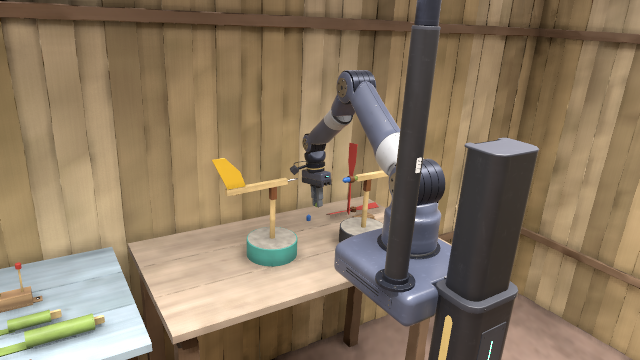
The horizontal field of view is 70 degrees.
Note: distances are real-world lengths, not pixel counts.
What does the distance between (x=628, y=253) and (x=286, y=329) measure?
169.0 centimetres

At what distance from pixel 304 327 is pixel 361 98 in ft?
4.370

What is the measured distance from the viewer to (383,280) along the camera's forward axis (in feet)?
3.328

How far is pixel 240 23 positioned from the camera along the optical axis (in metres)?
1.542

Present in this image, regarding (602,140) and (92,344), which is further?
(602,140)

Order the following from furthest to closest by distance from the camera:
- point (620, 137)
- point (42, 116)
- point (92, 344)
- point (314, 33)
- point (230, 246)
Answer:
1. point (620, 137)
2. point (314, 33)
3. point (230, 246)
4. point (42, 116)
5. point (92, 344)

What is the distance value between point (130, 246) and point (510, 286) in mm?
1189

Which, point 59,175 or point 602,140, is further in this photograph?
point 602,140

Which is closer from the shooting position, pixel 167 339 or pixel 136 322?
pixel 136 322

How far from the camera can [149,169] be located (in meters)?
1.559

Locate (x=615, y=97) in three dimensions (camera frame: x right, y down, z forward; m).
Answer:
(1.405, -0.392, 2.171)

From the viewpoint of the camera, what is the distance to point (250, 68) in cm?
164.0

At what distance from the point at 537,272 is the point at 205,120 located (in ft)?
6.904

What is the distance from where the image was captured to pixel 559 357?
7.411 ft

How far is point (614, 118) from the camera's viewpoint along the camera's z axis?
218.8 cm

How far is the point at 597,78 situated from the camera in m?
2.221

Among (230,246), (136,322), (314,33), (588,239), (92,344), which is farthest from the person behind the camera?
(588,239)

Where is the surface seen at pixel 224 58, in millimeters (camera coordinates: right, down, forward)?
(-329, -418, 1572)

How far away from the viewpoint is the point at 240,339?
200.3 centimetres

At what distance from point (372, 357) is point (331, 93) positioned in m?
1.266

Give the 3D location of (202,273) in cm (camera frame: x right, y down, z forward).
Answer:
(-36.3, 28.9, 141.1)

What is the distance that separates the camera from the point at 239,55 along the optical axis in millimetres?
1597

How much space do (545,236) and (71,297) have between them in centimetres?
236.1
